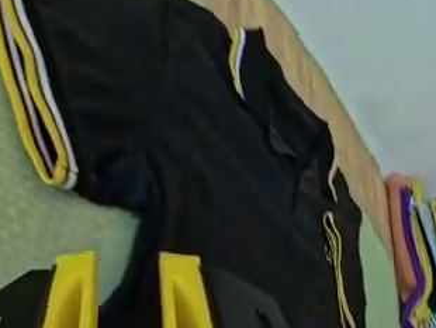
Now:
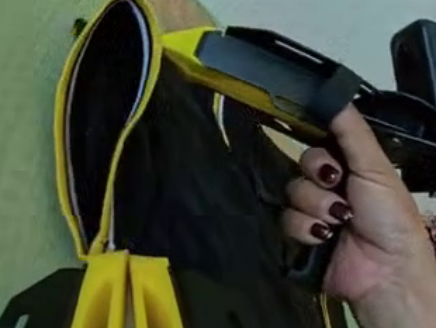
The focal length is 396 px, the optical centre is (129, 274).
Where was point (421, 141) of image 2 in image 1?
moved
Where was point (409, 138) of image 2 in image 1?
moved
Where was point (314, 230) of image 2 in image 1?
moved
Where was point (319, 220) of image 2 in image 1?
moved
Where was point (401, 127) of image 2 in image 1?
moved
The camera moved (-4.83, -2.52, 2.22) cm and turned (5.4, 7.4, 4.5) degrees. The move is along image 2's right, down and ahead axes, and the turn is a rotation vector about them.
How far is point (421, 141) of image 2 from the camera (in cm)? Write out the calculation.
In image 1: it moved, so can't triangulate
Estimated depth ≈ 18.5 cm
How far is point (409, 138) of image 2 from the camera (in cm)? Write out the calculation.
In image 1: it moved, so can't triangulate
Estimated depth ≈ 18.6 cm
